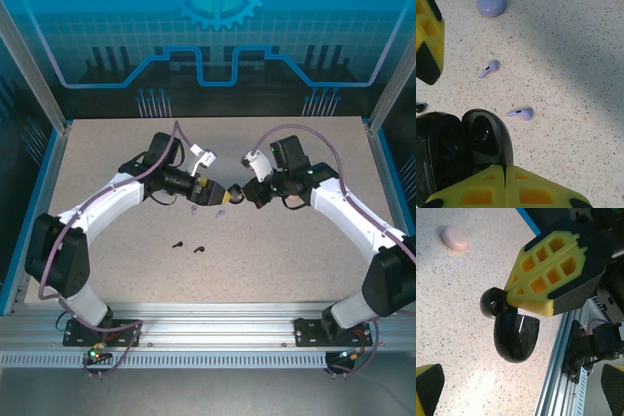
Camera-to-glossy black round charging case at pixel x=447, y=148 range (centimeters)? Reply in plain English. -> I'd estimate 9.1 cm.
Camera-to-speckled beige tabletop at pixel x=585, y=78 range (centimeters)? Reply in plain English. -> I'd estimate 28.5 cm.
Camera-to-pixel x=451, y=99 range (centimeters)? Reply in plain English. -> I'd estimate 30.8 cm.
Camera-to-pixel x=523, y=53 range (centimeters)? Reply in plain English. -> I'd estimate 30.8 cm.
Camera-to-closed lilac case at pixel x=491, y=1 range (centimeters)? Reply in plain English. -> I'd estimate 31.7 cm.
Camera-to-pixel x=581, y=60 range (centimeters)? Reply in plain English. -> I'd estimate 29.2 cm.
